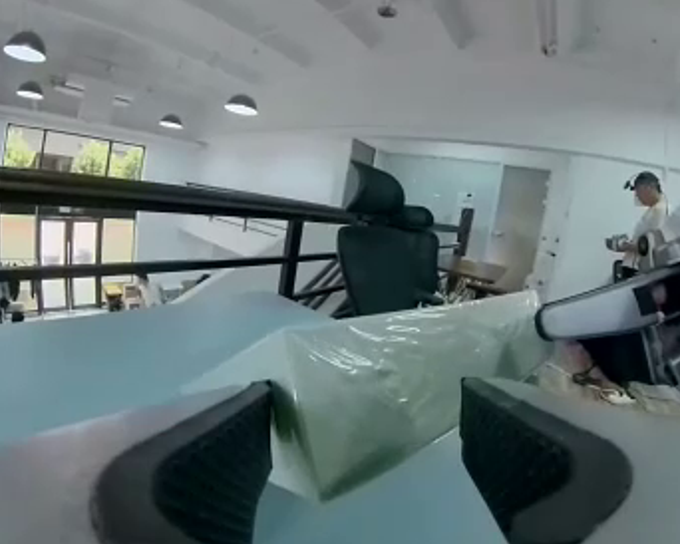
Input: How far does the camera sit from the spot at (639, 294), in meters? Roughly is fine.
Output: Its depth is about 0.12 m.
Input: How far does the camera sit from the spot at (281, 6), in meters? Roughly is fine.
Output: Its depth is about 3.30 m.
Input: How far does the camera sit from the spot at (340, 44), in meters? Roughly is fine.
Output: Its depth is about 4.13 m.
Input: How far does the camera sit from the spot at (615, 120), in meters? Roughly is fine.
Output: Its depth is about 2.40 m.
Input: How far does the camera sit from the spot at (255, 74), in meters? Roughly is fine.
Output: Its depth is about 5.25 m.
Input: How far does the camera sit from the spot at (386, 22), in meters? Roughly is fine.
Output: Its depth is about 3.31 m.
